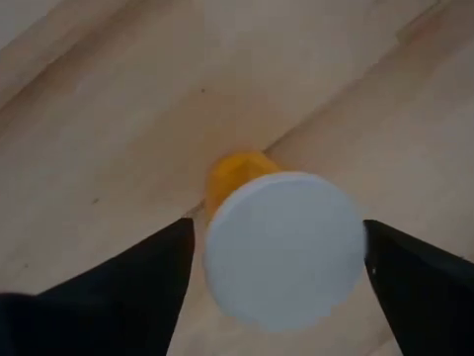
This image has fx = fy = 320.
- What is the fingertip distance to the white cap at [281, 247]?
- Estimated at 1.1in.
